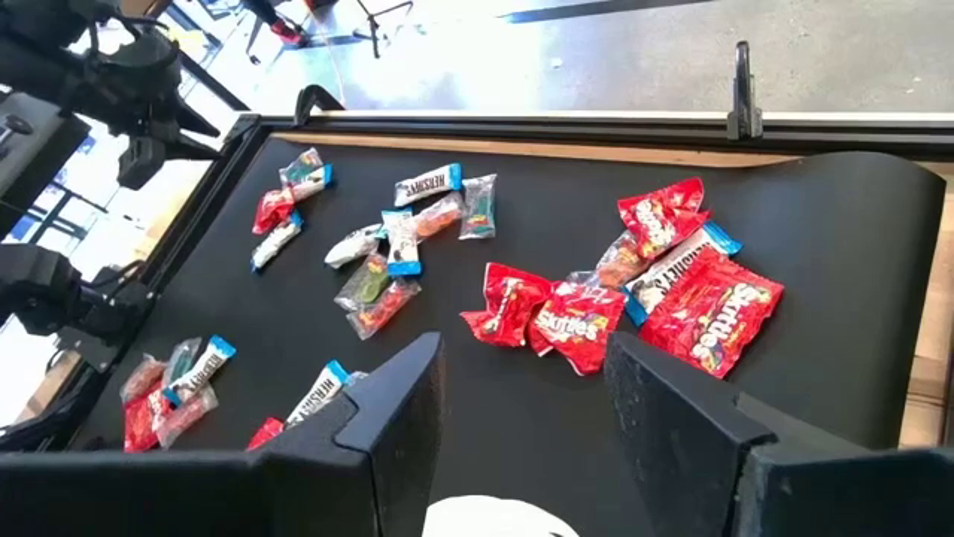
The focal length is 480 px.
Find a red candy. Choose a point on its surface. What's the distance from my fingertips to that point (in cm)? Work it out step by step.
Where the fingertips would meet: at (533, 350), depth ≈ 10.9 cm
Red candy: at (704, 322), depth ≈ 32.7 cm
Forward = object depth - fingertip depth = 32.7 - 10.9 = 21.8 cm
Right of the fingertips ≈ 13.8 cm
Down from the fingertips ≈ 1.9 cm
Straight-line distance = sqrt(forward^2 + right^2 + down^2) = sqrt(21.8^2 + 13.8^2 + 1.9^2) = 25.9 cm
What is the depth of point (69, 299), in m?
0.602
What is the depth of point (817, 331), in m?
0.298
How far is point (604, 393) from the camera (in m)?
0.353
